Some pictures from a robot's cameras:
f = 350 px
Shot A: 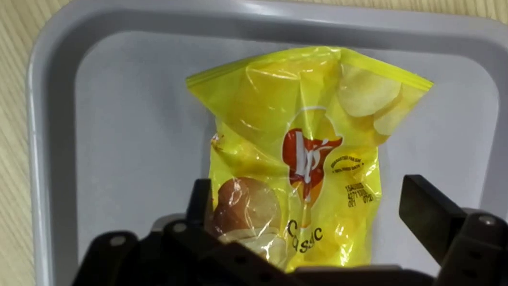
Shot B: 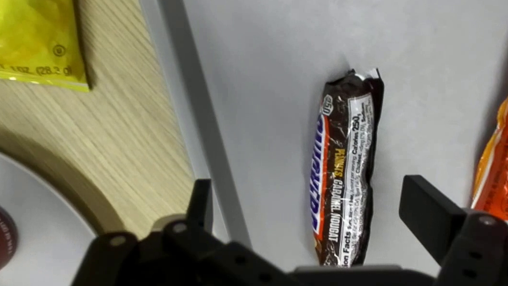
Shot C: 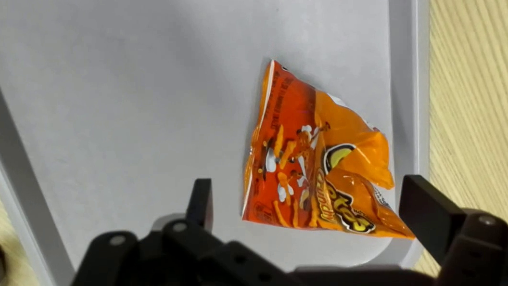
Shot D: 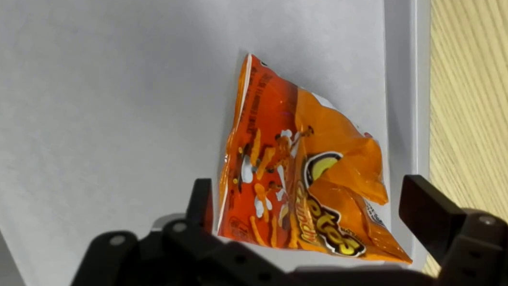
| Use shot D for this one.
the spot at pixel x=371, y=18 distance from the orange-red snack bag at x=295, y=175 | 111mm |
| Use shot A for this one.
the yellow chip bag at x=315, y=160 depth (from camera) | 186mm |
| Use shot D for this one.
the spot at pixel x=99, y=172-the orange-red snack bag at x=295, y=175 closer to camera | the orange-red snack bag at x=295, y=175 |
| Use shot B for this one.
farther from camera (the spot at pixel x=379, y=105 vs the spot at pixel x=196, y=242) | the spot at pixel x=379, y=105 |
